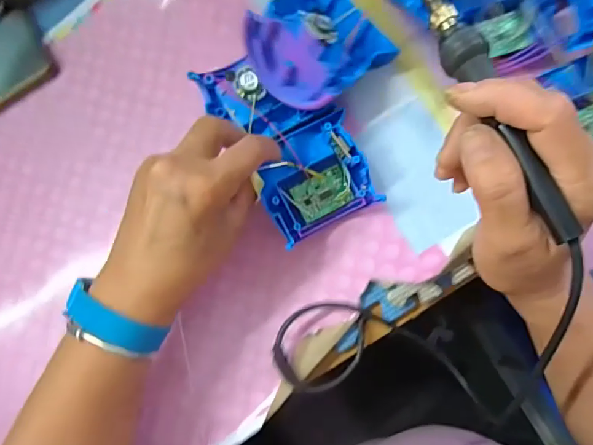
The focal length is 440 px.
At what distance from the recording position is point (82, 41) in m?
0.43

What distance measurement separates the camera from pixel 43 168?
414 mm

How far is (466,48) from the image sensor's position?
218mm

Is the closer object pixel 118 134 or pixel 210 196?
pixel 210 196

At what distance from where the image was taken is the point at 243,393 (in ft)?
1.15

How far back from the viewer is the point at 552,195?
0.659ft

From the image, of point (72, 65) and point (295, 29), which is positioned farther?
point (72, 65)

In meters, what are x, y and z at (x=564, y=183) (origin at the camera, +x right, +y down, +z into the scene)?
(0.123, -0.017, 0.198)

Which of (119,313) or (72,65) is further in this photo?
(72,65)

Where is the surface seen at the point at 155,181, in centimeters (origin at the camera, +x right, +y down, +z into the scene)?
(-8.4, -2.3, 27.4)

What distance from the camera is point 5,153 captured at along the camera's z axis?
1.384 feet

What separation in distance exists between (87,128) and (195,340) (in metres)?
0.21

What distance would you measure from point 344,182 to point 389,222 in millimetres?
49

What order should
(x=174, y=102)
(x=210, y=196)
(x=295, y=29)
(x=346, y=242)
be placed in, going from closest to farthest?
(x=210, y=196), (x=295, y=29), (x=346, y=242), (x=174, y=102)

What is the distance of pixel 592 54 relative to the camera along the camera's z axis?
0.31 metres

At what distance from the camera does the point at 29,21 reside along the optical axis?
0.44m

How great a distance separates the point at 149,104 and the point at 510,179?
0.33 metres

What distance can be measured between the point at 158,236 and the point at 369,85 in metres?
0.21

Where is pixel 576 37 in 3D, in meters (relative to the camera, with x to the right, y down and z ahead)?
(0.194, -0.126, 0.307)

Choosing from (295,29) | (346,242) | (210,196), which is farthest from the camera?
(346,242)

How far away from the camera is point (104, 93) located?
0.42 m

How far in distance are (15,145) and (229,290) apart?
239 mm

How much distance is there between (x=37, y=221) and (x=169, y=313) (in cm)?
18.5
